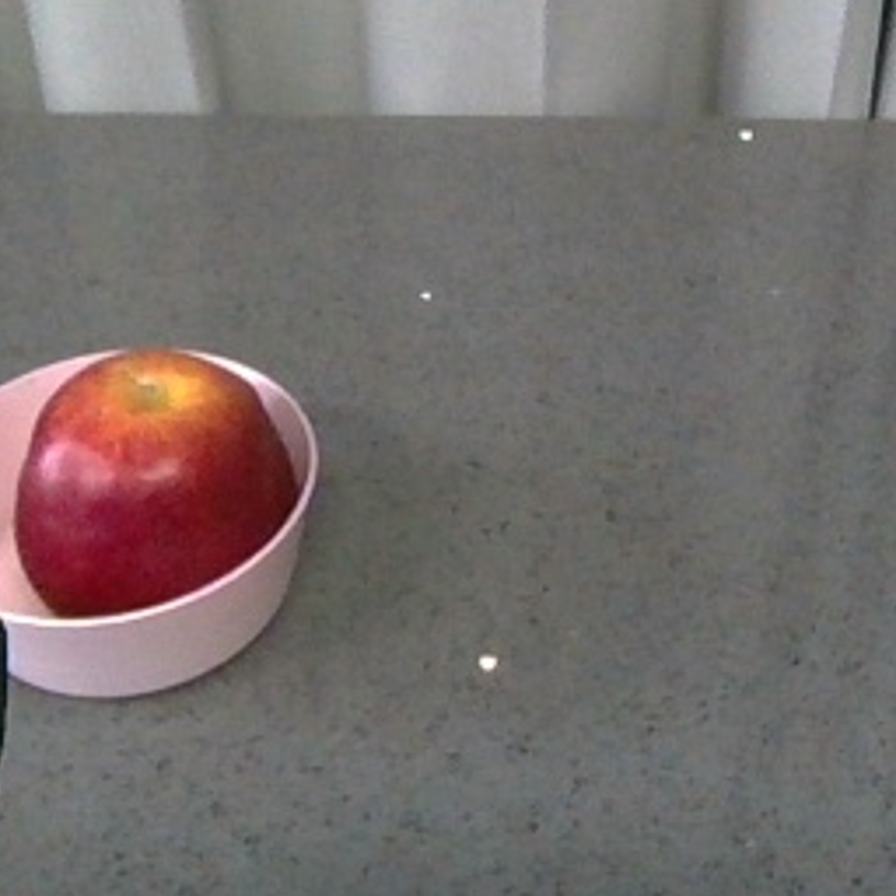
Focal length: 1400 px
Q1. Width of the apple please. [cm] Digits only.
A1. 7.8

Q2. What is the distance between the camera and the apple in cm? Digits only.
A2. 37.8

